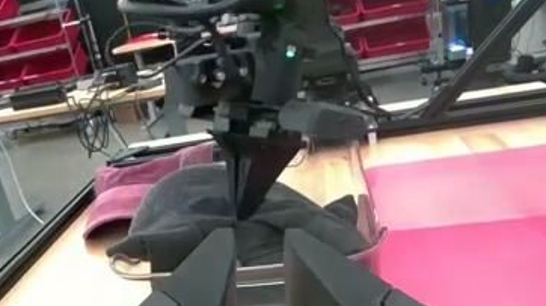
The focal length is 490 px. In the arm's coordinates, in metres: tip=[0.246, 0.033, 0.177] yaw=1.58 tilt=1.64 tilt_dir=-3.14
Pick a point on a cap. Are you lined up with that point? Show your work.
Cap: pixel (228, 216)
Where the gripper would land if lowered vertically: below the image
Offset right in the image ≈ -0.021 m
Offset up in the image ≈ 0.287 m
Image right, in the arm's axes = (cos(yaw), sin(yaw)) = (cos(1.58), sin(1.58)) = (-0.009, 1.000)
Image up, in the arm's axes = (-sin(yaw), cos(yaw)) = (-1.000, -0.009)
Move = offset right × image right + offset up × image up = -0.021 × (-0.009, 1.000) + 0.287 × (-1.000, -0.009) = (-0.287, -0.024) m
New position = tip + move = (0.246, 0.033) + (-0.287, -0.024) = (-0.041, 0.009) m
Length of the move = √((-0.287)² + (-0.024)²) = 0.288 m
Lined up (within 0.02 m)? 0.288 ≥ 0.02, so no
